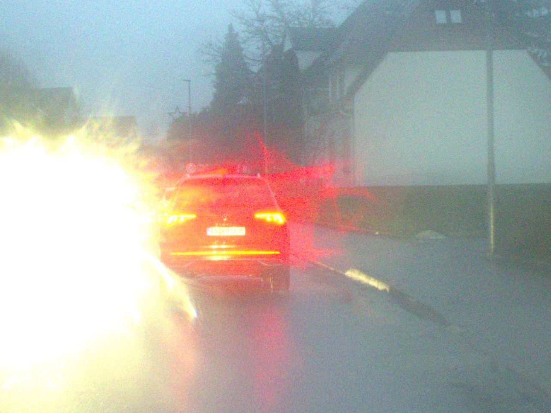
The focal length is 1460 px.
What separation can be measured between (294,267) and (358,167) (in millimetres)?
43125

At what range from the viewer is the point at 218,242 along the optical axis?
19.2 meters

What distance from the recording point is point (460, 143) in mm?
61848

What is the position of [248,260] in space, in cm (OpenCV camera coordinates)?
(-36, 70, 1917)

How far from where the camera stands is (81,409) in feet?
32.9

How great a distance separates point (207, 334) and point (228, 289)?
646mm

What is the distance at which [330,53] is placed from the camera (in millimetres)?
79556

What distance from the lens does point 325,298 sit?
19.2 meters

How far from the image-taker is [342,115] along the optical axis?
66577 mm

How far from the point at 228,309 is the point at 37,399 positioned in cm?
872

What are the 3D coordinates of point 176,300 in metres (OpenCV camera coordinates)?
(-1.30, 1.23, 19.22)

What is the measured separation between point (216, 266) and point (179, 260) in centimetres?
48

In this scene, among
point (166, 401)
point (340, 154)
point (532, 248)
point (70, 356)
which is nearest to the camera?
point (166, 401)

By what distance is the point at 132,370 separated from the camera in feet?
39.6

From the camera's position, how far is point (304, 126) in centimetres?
6174

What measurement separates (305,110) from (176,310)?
45.2m

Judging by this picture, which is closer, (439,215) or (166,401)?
(166,401)

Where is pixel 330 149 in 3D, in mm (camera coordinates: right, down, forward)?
(2356, -2431, 62163)

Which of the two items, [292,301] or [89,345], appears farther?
[292,301]

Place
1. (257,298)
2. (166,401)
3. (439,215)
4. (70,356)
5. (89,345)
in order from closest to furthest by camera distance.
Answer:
(166,401) → (70,356) → (89,345) → (257,298) → (439,215)

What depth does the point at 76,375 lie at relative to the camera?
1196 cm

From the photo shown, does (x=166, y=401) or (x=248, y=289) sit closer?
(x=166, y=401)

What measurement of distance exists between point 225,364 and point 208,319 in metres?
0.62
